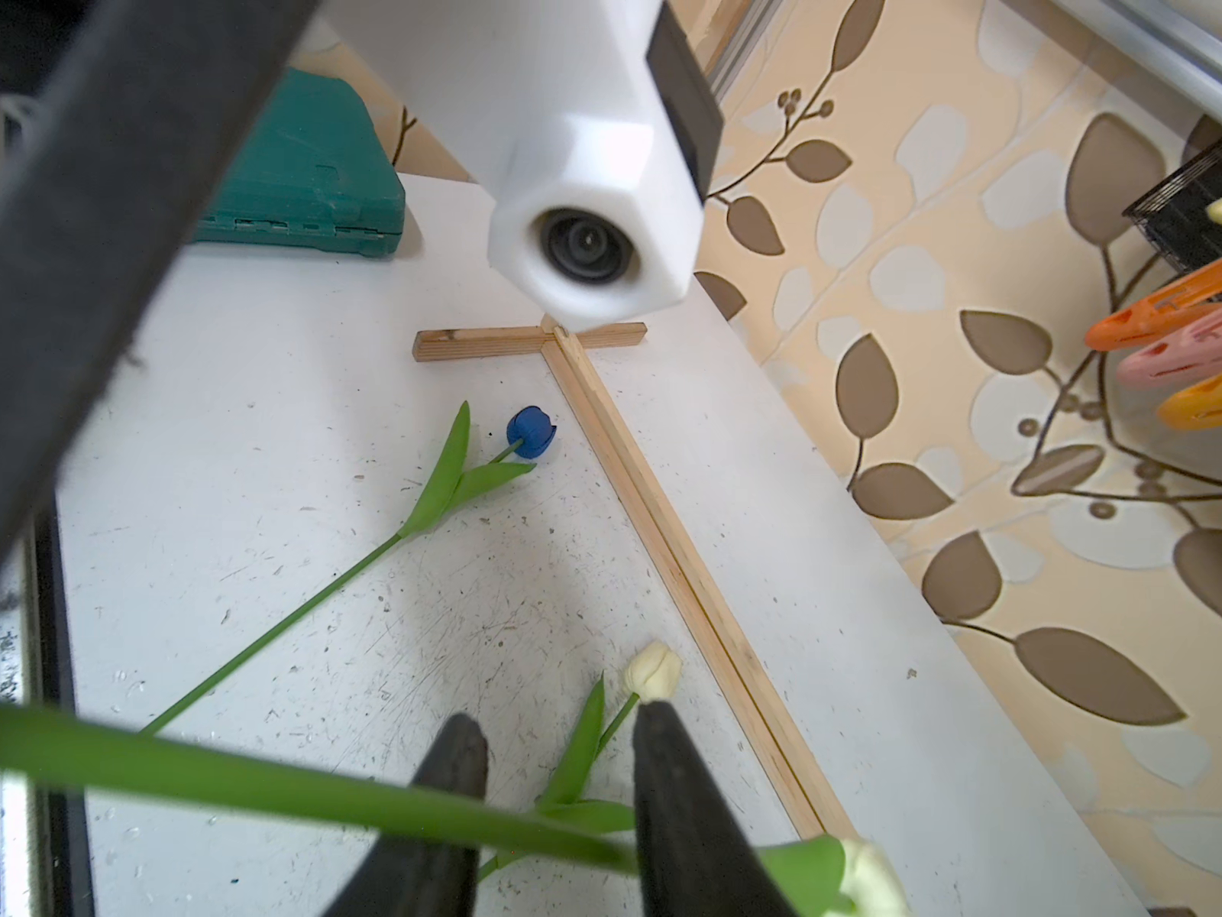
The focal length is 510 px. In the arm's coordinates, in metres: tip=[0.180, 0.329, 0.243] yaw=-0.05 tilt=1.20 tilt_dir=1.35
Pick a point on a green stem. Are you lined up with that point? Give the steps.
Green stem: at (262, 641)
Where the gripper would land if it went straight down: (361, 844)
Gap right in the image ≈ -0.075 m
Gap up in the image ≈ 0.082 m
Image right, in the arm's axes = (cos(yaw), sin(yaw)) = (cos(-0.05), sin(-0.05)) = (0.999, -0.050)
Image up, in the arm's axes = (-sin(yaw), cos(yaw)) = (0.050, 0.999)
Move = gap right × image right + gap up × image up = -0.075 × (0.999, -0.050) + 0.082 × (0.050, 0.999) = (-0.071, 0.086) m
Goal = tip + move = (0.180, 0.329) + (-0.071, 0.086) = (0.109, 0.415) m
Length of the move = √((-0.071)² + 0.086²) = 0.112 m
Lined up (within 0.02 m)? 0.112 ≥ 0.02, so no
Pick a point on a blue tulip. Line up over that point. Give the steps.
Blue tulip: at (532, 428)
Where the gripper would land if it went straight down: (361, 844)
Gap right in the image ≈ 0.070 m
Gap up in the image ≈ 0.265 m
Image right, in the arm's axes = (cos(yaw), sin(yaw)) = (cos(-0.05), sin(-0.05)) = (0.999, -0.050)
Image up, in the arm's axes = (-sin(yaw), cos(yaw)) = (0.050, 0.999)
Move = gap right × image right + gap up × image up = 0.070 × (0.999, -0.050) + 0.265 × (0.050, 0.999) = (0.083, 0.261) m
Goal = tip + move = (0.180, 0.329) + (0.083, 0.261) = (0.263, 0.590) m
Length of the move = √(0.083² + 0.261²) = 0.274 m
Lined up already (within 0.02 m)? 0.274 ≥ 0.02, so no
